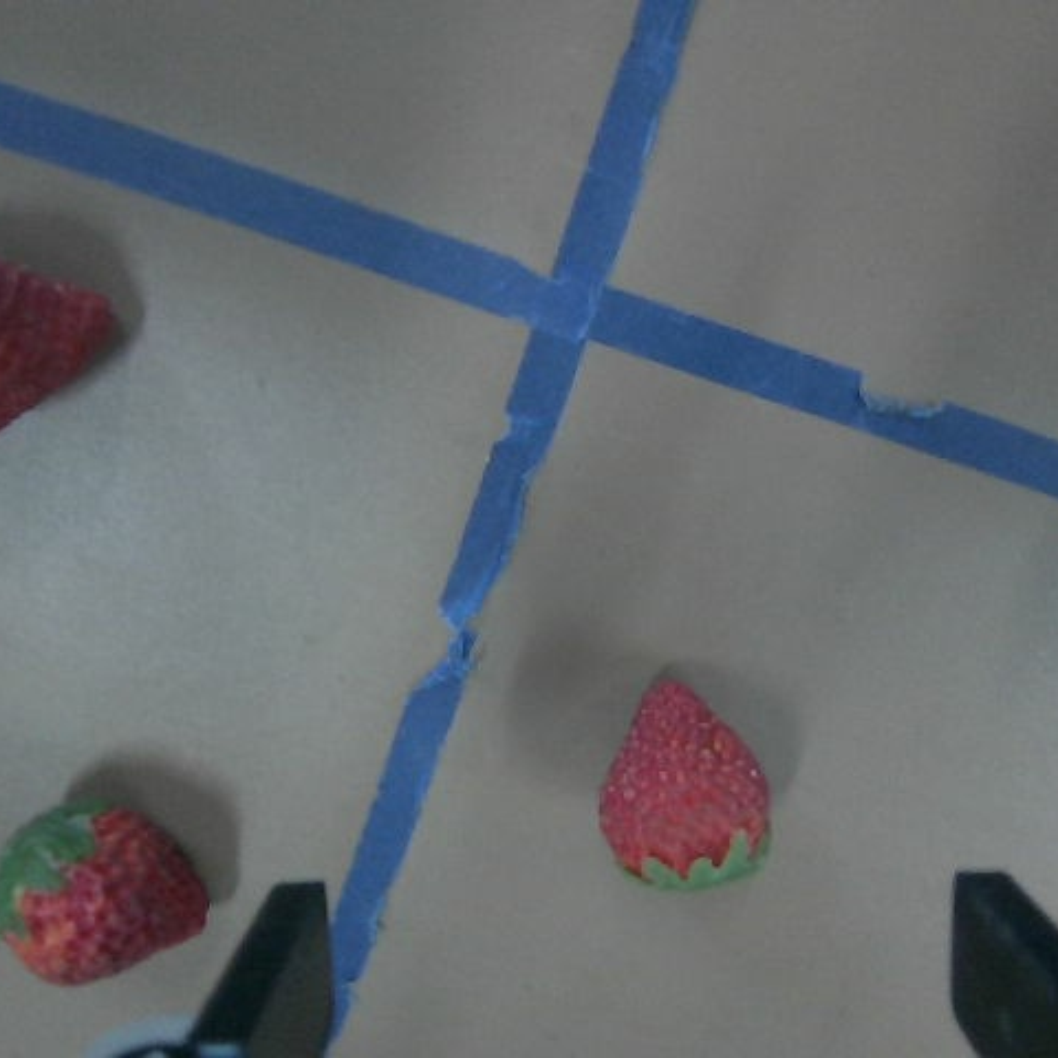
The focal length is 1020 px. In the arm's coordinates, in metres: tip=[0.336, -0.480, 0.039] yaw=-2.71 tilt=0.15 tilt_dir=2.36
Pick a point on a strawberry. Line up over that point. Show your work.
Strawberry: at (95, 891)
Going straight down, the gripper lands at: (620, 833)
Error right in the picture ≈ -0.092 m
Error up in the picture ≈ -0.006 m
Picture right, in the arm's axes = (cos(yaw), sin(yaw)) = (cos(-2.71), sin(-2.71)) = (-0.908, -0.418)
Picture up, in the arm's axes = (-sin(yaw), cos(yaw)) = (0.418, -0.908)
Move = error right × picture right + error up × picture up = -0.092 × (-0.908, -0.418) + (-0.006) × (0.418, -0.908) = (0.081, 0.044) m
Target = tip + move = (0.336, -0.480) + (0.081, 0.044) = (0.417, -0.436) m
Length of the move = √(0.081² + 0.044²) = 0.092 m
Lined up to begin with (within 0.02 m)? 0.092 ≥ 0.02, so no
